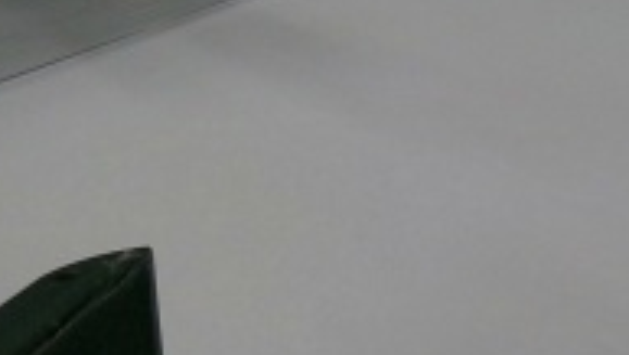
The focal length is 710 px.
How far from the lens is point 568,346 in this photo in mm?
198

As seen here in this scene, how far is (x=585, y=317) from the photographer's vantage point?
0.674ft

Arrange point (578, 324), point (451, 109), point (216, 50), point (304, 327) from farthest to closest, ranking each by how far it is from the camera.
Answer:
1. point (216, 50)
2. point (451, 109)
3. point (304, 327)
4. point (578, 324)

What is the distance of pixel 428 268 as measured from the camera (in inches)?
9.33

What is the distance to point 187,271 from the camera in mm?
258

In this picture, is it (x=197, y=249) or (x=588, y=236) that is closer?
(x=588, y=236)

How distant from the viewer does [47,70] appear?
43.0cm

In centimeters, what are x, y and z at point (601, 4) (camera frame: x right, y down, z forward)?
(16.2, -9.9, 38.7)

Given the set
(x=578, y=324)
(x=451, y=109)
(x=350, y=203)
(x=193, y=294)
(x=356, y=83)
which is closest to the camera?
(x=578, y=324)

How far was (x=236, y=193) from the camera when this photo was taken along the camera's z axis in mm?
294

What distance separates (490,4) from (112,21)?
22.6 centimetres

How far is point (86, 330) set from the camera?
0.244 ft

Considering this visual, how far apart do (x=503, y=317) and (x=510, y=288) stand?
1.3 centimetres

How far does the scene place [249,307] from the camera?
238 millimetres

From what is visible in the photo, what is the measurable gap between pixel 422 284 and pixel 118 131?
18.5cm

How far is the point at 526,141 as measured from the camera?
289mm

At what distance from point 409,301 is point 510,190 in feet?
0.22

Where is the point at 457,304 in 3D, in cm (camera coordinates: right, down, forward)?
(4.6, 4.0, 22.0)

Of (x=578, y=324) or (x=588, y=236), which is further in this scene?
(x=588, y=236)

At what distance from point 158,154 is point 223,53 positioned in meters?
0.10

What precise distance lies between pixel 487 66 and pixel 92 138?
0.19 meters

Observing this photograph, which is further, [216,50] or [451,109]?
[216,50]

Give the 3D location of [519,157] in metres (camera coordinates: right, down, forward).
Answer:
(0.083, -0.008, 0.279)
